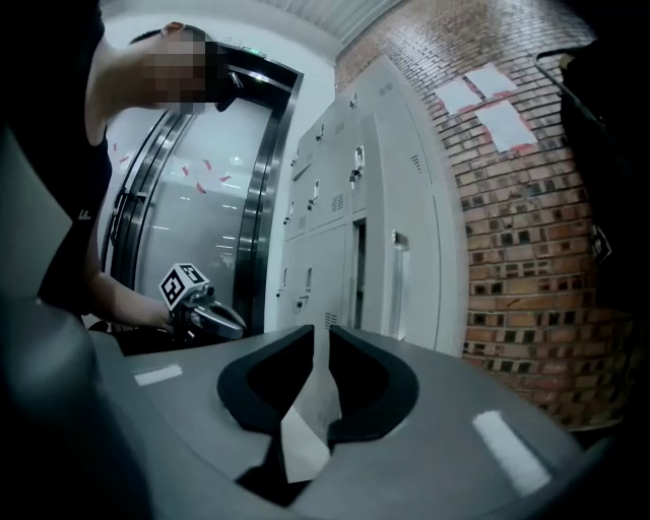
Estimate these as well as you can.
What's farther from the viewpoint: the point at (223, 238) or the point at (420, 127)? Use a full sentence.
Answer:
Between the point at (223, 238) and the point at (420, 127), the greater distance from the camera belongs to the point at (223, 238).
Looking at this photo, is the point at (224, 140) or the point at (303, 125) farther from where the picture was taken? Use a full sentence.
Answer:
Of the point at (224, 140) and the point at (303, 125), the more distant from the viewpoint is the point at (303, 125).
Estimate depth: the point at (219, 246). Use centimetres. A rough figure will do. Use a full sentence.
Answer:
The distance between the camera and the point at (219, 246) comes out to 100 centimetres.
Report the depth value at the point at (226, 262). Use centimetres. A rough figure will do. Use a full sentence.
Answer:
The distance between the lens and the point at (226, 262) is 102 centimetres.
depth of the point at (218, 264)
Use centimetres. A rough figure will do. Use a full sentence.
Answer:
From the lens, the point at (218, 264) is about 98 centimetres away.
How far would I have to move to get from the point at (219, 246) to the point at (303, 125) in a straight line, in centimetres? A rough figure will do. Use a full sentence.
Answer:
Measured in 3D, the distance from the point at (219, 246) to the point at (303, 125) is 143 centimetres.
